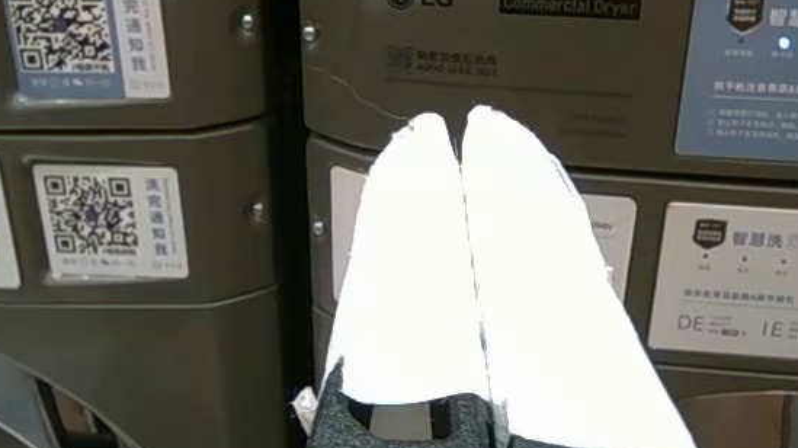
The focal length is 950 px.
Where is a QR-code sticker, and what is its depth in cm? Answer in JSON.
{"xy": [108, 202], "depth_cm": 64.9}
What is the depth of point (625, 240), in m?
0.580
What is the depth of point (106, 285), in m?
0.677
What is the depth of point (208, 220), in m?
0.656
